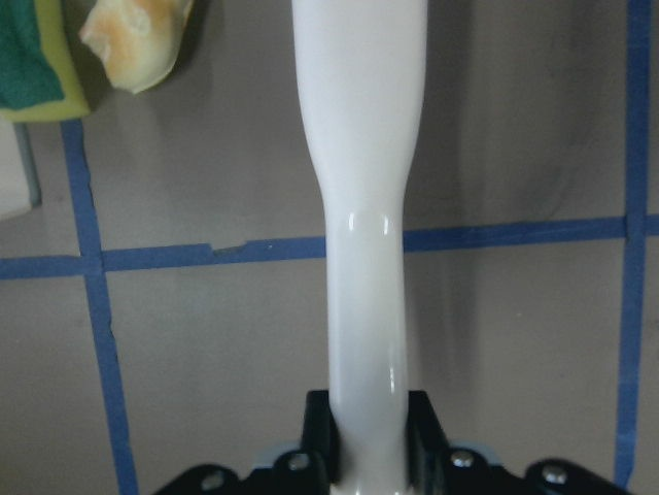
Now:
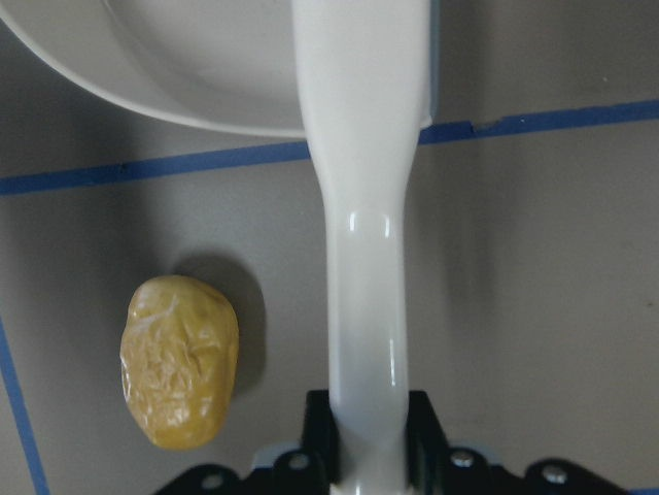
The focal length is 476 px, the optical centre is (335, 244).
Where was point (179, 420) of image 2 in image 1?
out of view
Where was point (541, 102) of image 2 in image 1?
[291, 229]
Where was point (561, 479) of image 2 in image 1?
on the gripper
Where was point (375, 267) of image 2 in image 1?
moved
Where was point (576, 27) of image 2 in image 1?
hidden
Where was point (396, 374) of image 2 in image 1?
moved
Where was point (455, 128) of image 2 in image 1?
[193, 253]
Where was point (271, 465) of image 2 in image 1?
on the gripper
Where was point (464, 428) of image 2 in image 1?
out of view
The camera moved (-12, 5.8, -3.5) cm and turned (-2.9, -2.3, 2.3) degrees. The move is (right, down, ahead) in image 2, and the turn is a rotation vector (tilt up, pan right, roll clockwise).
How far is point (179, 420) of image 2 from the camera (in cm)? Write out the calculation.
Same point in image 1: out of view, so can't triangulate
Estimated depth: about 24.3 cm
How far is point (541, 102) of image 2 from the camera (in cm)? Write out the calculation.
Same point in image 1: (291, 229)
Lens distortion: small
Corrected for the turn = (291, 229) rotated by (2.9, 2.3, -2.3) degrees = (309, 206)
Shift in x = 309 - 541 = -232 px
Pixels from centre = 309 - 335 = -26 px
Depth = (focal length * move right - pixels from centre * move ahead) / shift = (476 * (-12) - (-26) * (-3.5)) / (-232) = (-5712 - 91) / (-232) = -5803 / (-232) = 25.0 cm
